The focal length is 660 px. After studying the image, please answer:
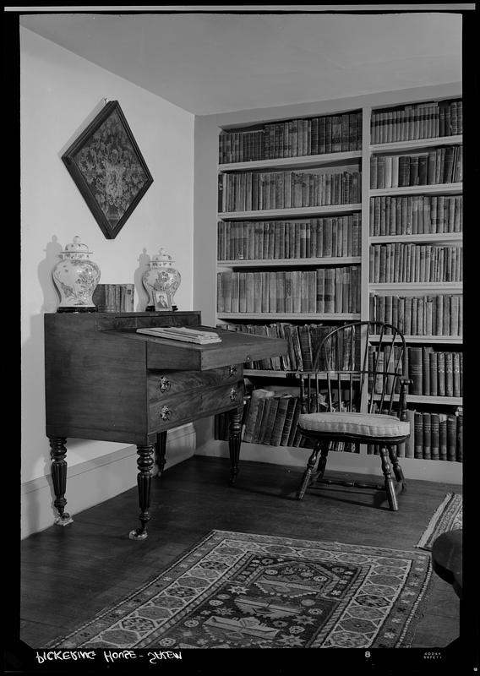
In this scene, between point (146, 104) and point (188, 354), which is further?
point (146, 104)

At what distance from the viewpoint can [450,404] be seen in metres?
4.08

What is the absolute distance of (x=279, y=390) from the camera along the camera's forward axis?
4.71 meters

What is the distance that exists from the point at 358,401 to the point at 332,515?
110cm

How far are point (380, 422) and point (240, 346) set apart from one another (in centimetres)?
86

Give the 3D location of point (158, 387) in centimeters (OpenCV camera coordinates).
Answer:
(-38, 23, 308)

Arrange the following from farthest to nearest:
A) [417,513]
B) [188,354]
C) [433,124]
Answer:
[433,124], [417,513], [188,354]

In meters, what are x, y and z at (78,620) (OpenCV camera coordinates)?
(-0.55, 0.96, 2.24)

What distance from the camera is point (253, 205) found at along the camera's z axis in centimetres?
457

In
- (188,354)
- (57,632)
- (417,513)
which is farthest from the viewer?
(417,513)

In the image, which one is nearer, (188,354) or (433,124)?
(188,354)

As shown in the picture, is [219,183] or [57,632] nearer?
[57,632]

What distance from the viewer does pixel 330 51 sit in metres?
3.45

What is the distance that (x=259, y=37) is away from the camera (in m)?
3.26

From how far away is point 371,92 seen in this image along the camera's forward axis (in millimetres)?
4180

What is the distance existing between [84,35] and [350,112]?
189 centimetres

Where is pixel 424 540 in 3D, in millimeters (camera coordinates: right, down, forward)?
(849, 931, 3020)

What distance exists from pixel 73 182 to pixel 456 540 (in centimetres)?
264

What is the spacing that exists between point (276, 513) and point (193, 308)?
1.83 meters

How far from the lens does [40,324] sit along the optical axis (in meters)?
3.19

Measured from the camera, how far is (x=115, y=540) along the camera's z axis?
303cm

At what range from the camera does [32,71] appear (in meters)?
3.13

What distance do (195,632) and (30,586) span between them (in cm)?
77
